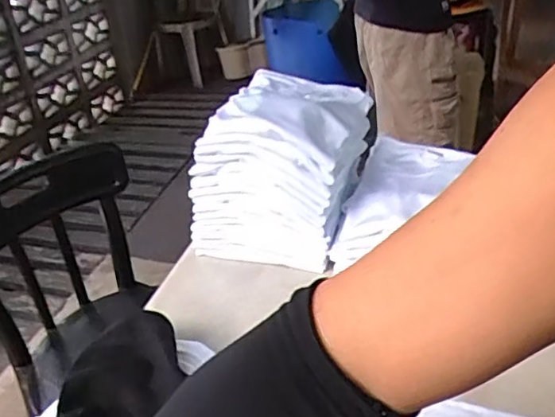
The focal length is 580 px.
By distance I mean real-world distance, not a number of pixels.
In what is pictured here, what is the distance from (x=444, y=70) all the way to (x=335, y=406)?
1.694 m

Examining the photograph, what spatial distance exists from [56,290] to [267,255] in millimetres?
1658

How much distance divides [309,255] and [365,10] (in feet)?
3.859

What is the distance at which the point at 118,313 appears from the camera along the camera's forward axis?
130.1 centimetres

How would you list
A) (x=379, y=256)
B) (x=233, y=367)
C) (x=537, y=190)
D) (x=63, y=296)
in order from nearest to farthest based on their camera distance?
1. (x=537, y=190)
2. (x=379, y=256)
3. (x=233, y=367)
4. (x=63, y=296)

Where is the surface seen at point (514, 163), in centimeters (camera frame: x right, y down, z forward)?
(10.0, -1.9, 24.7)

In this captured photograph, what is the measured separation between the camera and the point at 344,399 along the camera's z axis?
298 millimetres

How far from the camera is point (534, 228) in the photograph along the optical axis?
23.9 centimetres

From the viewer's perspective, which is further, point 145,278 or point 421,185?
point 145,278

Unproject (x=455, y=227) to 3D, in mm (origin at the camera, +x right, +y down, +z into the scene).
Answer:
(81, 9, 266)

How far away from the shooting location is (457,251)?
0.260 meters

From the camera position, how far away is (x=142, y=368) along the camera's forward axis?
2.124 feet

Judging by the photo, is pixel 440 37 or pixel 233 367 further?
pixel 440 37

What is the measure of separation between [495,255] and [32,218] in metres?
1.104

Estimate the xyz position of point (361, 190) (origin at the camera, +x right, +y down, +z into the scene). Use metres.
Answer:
(0.125, -0.027, 0.865)

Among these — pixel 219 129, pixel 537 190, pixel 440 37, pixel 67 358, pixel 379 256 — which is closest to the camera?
pixel 537 190

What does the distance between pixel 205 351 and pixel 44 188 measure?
62.2 cm

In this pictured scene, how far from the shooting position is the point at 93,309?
50.84 inches

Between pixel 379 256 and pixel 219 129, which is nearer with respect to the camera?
pixel 379 256

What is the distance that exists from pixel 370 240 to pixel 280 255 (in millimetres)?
139

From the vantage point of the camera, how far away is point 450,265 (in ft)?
0.856

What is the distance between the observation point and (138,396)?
64.1 cm

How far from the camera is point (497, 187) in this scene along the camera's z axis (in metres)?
0.252
